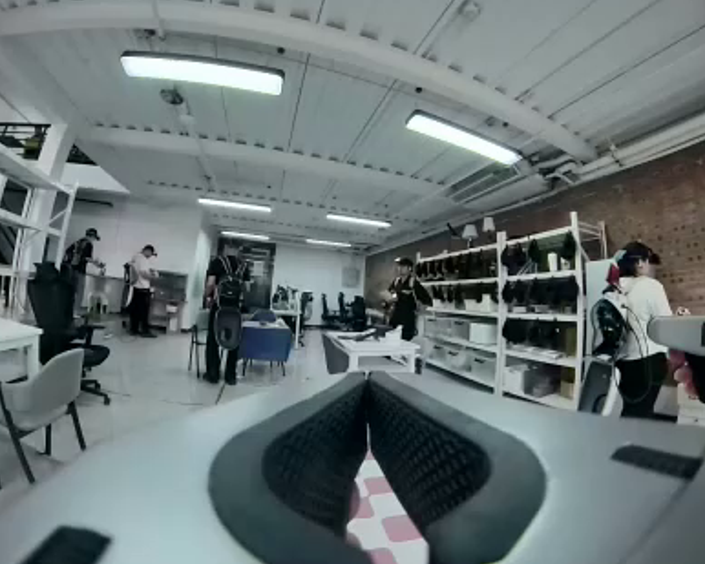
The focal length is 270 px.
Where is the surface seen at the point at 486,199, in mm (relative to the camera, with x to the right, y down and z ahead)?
(1995, -1180, 3668)

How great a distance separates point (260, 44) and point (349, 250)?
14.928ft

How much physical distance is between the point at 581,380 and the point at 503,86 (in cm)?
274.2

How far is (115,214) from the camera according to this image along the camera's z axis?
4.358m

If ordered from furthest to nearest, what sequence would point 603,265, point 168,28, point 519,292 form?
point 519,292 → point 603,265 → point 168,28

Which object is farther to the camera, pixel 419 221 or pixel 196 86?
pixel 419 221

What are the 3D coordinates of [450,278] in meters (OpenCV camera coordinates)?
(1.528, -0.034, 4.164)

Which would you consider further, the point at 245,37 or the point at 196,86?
the point at 196,86

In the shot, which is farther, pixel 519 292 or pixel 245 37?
pixel 519 292

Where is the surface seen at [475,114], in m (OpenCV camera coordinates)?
(1.189, -1.586, 2.172)

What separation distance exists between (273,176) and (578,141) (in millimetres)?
4112

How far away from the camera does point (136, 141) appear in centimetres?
264.3

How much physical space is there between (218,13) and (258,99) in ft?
3.455

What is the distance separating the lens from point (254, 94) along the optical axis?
212.3cm

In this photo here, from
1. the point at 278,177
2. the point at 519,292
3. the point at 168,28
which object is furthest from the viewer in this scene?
the point at 278,177

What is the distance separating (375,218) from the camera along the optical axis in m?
5.003

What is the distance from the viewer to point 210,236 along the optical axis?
5467mm

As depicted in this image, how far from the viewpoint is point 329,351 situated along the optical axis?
2.454 m

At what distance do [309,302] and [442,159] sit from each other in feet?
12.572

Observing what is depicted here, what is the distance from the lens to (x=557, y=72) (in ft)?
4.710

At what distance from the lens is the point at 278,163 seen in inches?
129.95

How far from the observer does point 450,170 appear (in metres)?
3.459

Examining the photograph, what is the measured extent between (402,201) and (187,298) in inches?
178.85
